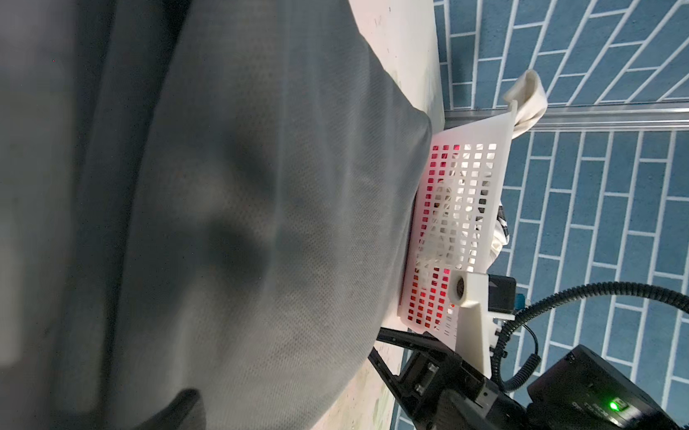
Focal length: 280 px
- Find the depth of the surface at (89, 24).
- around 6.1 centimetres
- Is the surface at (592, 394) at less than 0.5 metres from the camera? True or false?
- true
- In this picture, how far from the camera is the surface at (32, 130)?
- around 5.3 centimetres
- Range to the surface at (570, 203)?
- around 61.6 centimetres
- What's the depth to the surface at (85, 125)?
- around 6.0 centimetres
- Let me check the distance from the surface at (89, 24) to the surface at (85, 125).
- around 2.0 centimetres
